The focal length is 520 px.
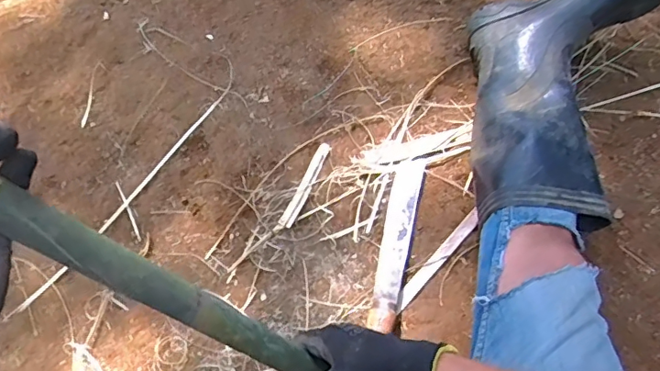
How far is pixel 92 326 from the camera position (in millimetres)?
730

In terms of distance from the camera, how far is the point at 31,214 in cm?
32.9

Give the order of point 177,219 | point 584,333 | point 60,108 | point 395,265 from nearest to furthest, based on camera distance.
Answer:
point 584,333 < point 395,265 < point 177,219 < point 60,108

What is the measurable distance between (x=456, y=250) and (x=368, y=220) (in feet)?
0.42

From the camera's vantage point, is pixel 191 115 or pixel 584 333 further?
pixel 191 115

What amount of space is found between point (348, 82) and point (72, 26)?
1.710ft

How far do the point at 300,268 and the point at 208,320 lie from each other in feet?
0.99

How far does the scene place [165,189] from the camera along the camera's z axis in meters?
0.79

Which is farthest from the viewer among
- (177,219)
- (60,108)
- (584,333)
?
(60,108)

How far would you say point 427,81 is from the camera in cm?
81.4

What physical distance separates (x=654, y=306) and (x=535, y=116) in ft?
0.93

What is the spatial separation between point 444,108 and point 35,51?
73.3 centimetres

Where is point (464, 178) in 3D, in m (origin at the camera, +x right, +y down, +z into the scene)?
(0.196, -0.010, 0.751)

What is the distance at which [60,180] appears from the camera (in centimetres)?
83.4

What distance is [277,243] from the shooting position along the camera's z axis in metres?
0.74

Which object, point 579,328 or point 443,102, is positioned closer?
point 579,328

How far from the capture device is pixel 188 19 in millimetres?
910

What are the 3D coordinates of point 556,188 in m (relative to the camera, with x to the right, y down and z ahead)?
(0.273, 0.004, 0.621)

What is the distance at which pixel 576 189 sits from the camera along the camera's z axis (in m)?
0.62

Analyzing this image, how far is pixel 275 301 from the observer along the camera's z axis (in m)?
0.72

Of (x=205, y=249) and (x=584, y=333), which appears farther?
(x=205, y=249)

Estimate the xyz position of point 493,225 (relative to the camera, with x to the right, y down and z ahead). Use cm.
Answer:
(19.5, 4.8, 61.6)

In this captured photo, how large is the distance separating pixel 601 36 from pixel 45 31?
0.95 meters
